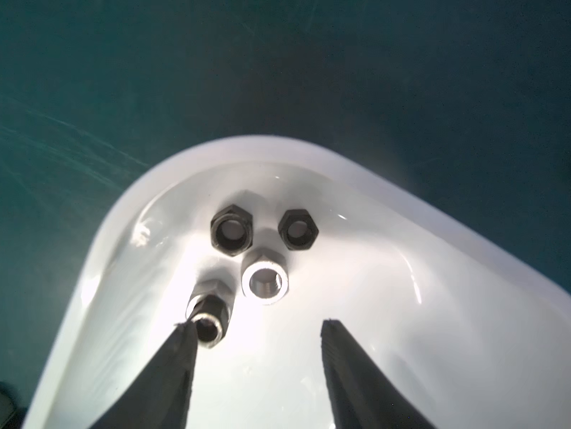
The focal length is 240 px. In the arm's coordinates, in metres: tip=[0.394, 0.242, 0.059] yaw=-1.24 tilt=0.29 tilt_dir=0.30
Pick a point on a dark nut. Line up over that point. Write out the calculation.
Dark nut: pixel (208, 322)
Where the gripper would land: (261, 308)
Error right in the image ≈ -0.026 m
Error up in the image ≈ -0.002 m
Image right, in the arm's axes = (cos(yaw), sin(yaw)) = (cos(-1.24), sin(-1.24)) = (0.325, -0.946)
Image up, in the arm's axes = (-sin(yaw), cos(yaw)) = (0.946, 0.325)
Move = error right * image right + error up * image up = -0.026 * (0.325, -0.946) + (-0.002) * (0.946, 0.325) = (-0.010, 0.024) m
Target = tip + move = (0.394, 0.242) + (-0.010, 0.024) = (0.384, 0.266) m
Distance to move = sqrt((-0.010)^2 + 0.024^2) = 0.026 m
Already lined up (within 0.02 m)? 0.026 >= 0.02, so no
